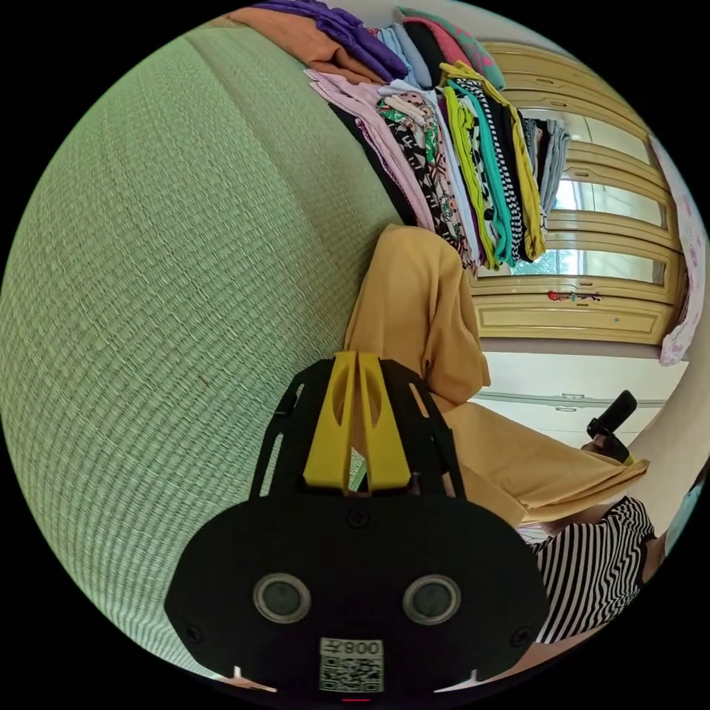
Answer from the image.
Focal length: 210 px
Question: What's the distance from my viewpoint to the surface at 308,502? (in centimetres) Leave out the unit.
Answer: 5.0

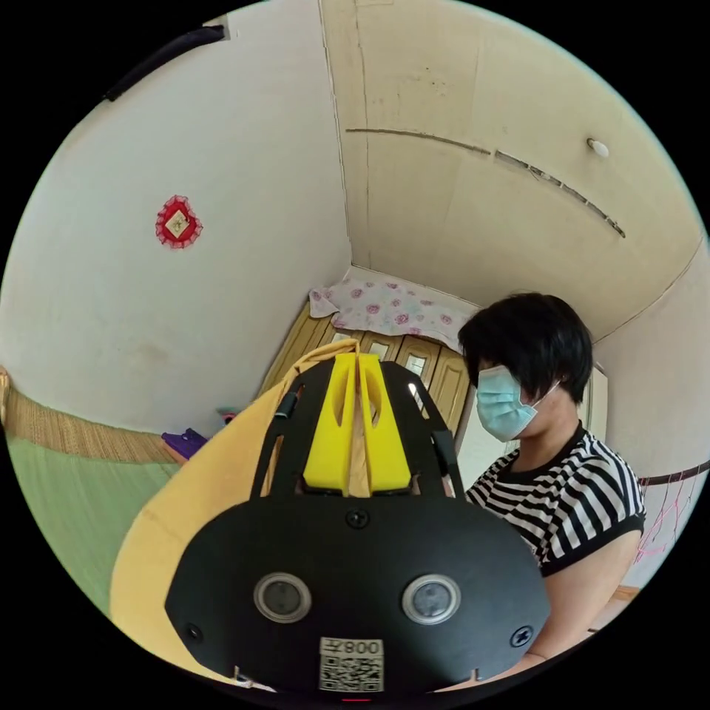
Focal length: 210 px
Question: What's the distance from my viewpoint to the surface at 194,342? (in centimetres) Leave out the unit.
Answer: 109.6

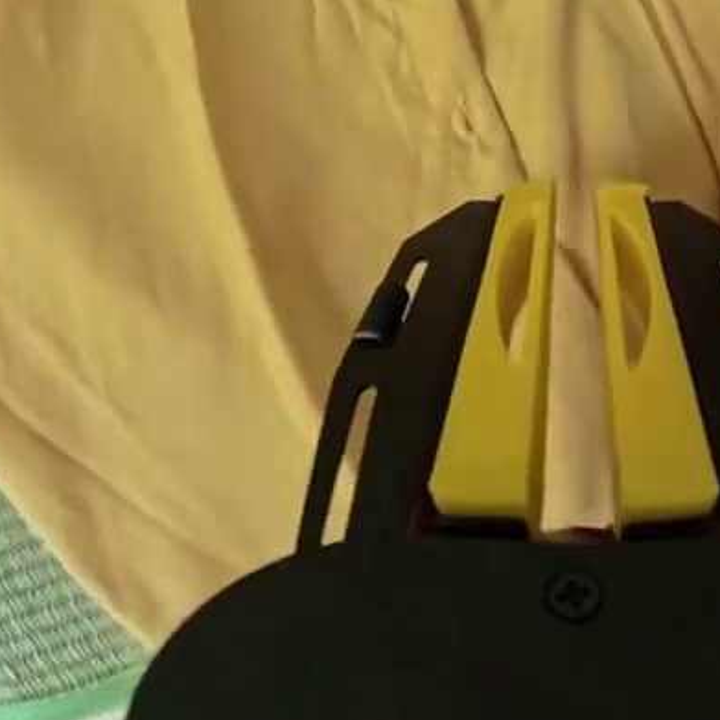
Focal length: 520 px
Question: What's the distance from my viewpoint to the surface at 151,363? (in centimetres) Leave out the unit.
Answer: 17.4

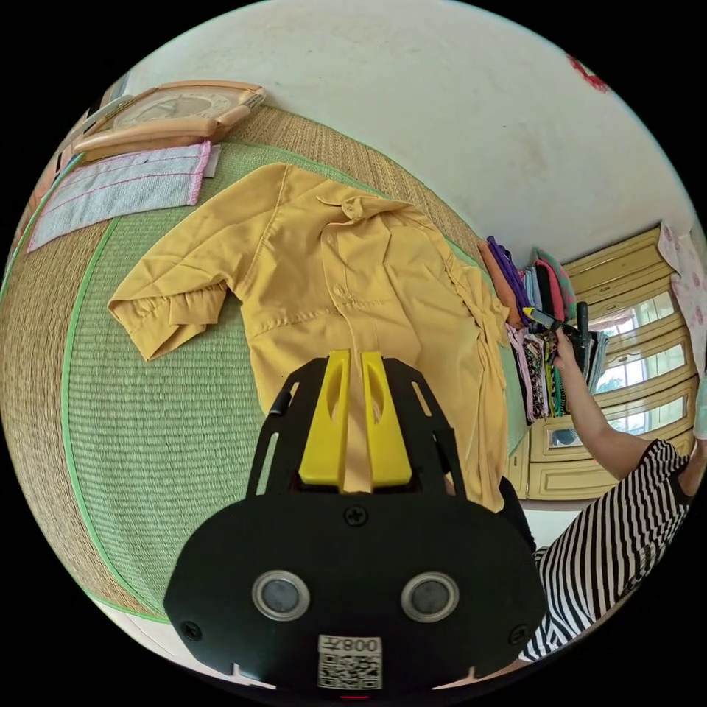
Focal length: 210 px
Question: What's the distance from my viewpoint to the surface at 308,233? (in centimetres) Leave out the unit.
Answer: 24.7

